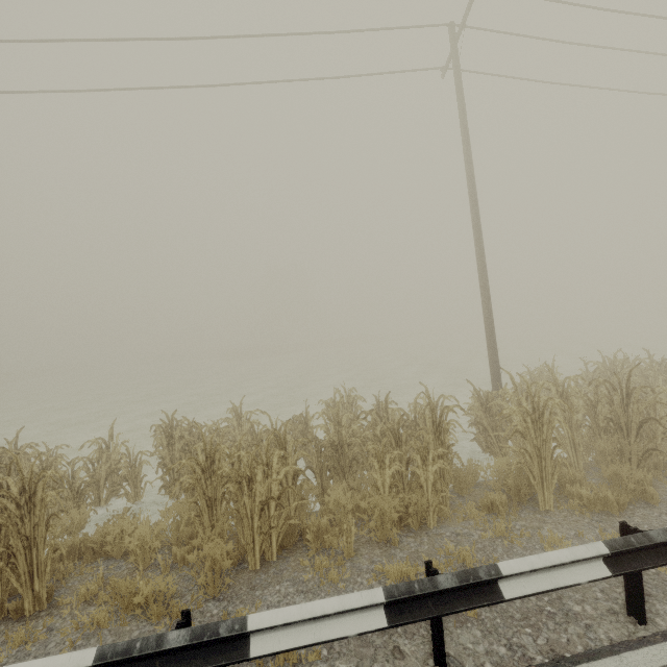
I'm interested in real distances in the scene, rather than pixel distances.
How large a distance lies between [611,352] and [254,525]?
1138 inches

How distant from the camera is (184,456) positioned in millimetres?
6102

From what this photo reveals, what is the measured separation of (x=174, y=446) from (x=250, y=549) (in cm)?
375

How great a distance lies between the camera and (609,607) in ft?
11.0

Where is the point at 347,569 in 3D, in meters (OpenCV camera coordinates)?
(0.18, 3.02, 4.27)

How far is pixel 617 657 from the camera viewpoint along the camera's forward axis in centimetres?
276

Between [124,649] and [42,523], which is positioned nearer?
[124,649]

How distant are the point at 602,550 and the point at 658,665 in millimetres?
864

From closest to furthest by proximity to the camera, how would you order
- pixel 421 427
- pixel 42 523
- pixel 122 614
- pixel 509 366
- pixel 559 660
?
pixel 559 660 → pixel 122 614 → pixel 42 523 → pixel 421 427 → pixel 509 366

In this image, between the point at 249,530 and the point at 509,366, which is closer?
the point at 249,530

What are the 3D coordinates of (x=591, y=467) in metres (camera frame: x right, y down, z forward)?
(4.99, 2.59, 6.45)

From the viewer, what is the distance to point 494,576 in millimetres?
2682

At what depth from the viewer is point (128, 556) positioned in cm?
498

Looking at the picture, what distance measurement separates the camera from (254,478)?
182 inches

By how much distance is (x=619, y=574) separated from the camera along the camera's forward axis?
2.84 m

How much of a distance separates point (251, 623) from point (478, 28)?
15246 millimetres

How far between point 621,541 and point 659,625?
3.49ft

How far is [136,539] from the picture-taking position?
462 centimetres

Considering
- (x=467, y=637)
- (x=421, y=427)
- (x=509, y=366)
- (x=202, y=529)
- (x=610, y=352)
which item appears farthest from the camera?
(x=610, y=352)

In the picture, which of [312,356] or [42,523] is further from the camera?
[312,356]

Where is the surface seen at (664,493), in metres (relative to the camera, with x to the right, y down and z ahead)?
(5.24, 2.53, 5.28)

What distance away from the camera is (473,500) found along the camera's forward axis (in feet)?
18.4

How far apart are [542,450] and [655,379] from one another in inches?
209
